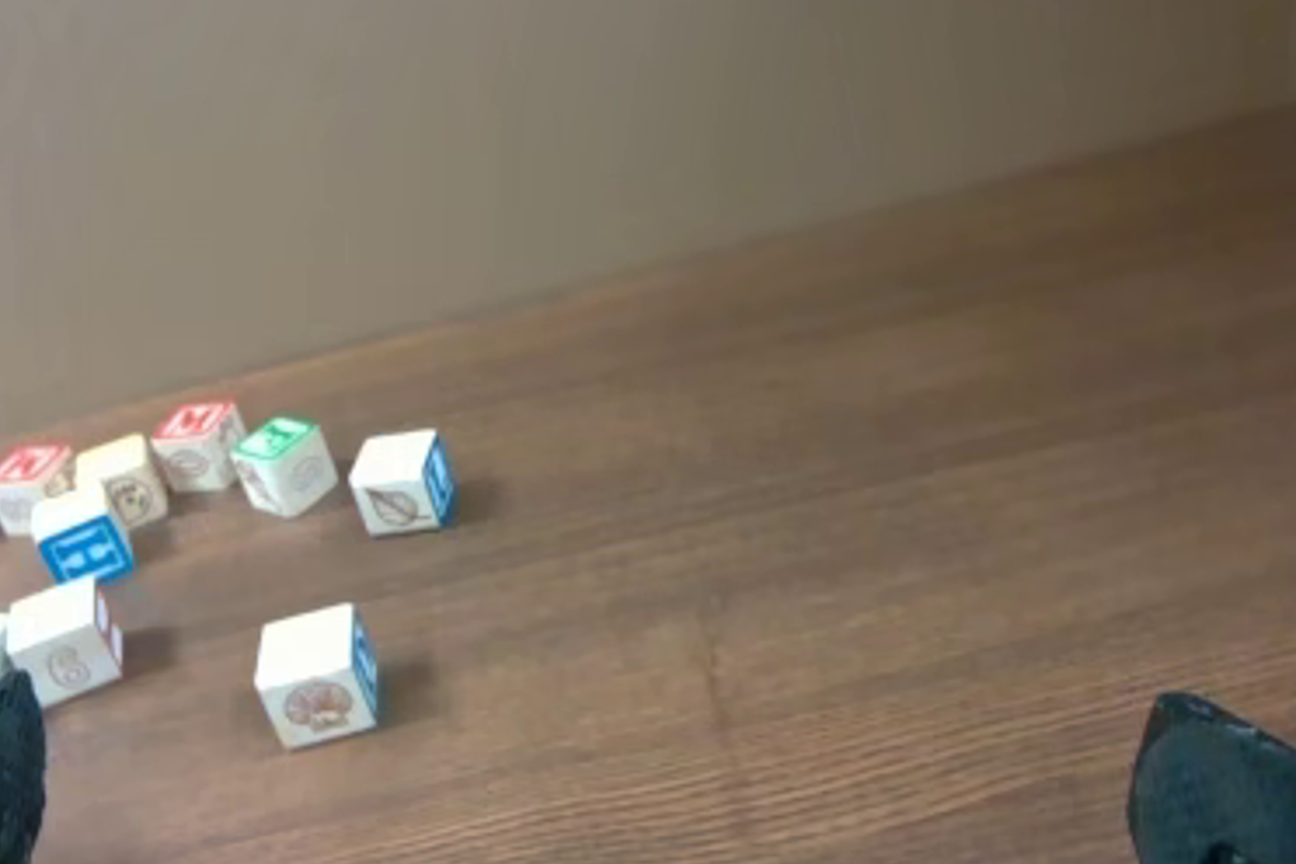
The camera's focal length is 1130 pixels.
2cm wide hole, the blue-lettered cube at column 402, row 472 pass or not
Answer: No.
